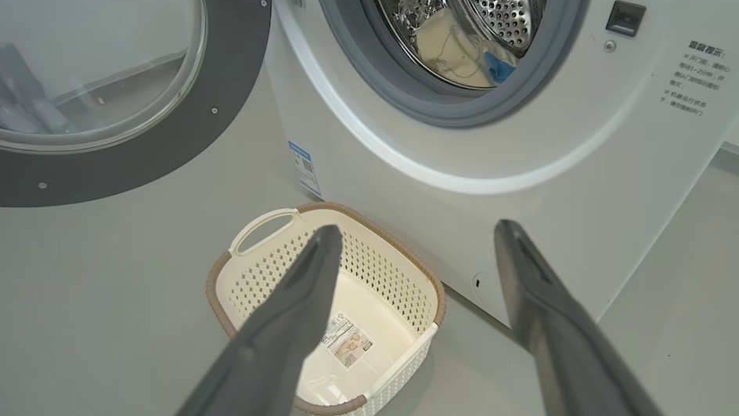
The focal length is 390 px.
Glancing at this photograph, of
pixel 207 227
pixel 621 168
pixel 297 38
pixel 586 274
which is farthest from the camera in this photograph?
pixel 207 227

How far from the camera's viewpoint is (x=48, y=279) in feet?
2.450

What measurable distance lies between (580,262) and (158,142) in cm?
50.9

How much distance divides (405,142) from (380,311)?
0.886ft

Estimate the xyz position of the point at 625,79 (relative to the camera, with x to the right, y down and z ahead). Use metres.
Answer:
(0.191, -0.096, 0.263)

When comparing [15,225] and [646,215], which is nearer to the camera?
[646,215]

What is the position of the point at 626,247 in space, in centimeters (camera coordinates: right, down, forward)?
(23.5, 3.7, 33.2)

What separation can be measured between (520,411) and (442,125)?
1.271ft

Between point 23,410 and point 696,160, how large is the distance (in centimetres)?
84.9

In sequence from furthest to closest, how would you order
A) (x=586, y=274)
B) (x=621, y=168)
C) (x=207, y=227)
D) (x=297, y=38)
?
(x=207, y=227), (x=297, y=38), (x=586, y=274), (x=621, y=168)

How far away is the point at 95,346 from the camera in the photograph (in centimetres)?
64.5

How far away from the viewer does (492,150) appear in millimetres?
412

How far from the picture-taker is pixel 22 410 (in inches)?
23.10

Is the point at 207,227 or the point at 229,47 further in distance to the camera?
the point at 207,227

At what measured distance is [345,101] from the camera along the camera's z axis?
1.814ft

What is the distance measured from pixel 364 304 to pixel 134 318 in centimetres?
36.8

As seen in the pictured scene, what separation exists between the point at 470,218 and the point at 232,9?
376 millimetres

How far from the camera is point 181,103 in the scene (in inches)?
19.20

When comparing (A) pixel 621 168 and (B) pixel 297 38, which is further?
(B) pixel 297 38

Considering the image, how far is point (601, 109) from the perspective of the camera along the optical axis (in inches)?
11.43

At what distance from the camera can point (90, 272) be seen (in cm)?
74.8

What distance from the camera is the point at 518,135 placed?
37.3 centimetres

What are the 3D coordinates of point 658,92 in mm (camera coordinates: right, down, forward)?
(200, -80, 241)
